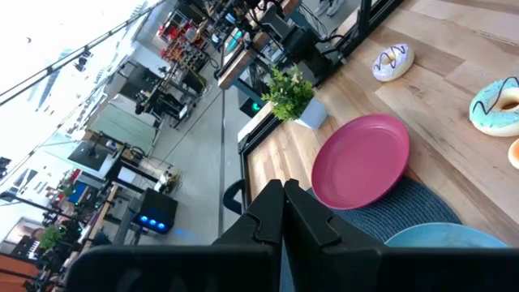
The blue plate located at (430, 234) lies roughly 12.3 inches from the fingertips.
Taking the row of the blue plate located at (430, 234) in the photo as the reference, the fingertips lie above it.
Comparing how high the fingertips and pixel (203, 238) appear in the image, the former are higher.
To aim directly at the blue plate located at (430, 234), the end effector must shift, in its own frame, down.
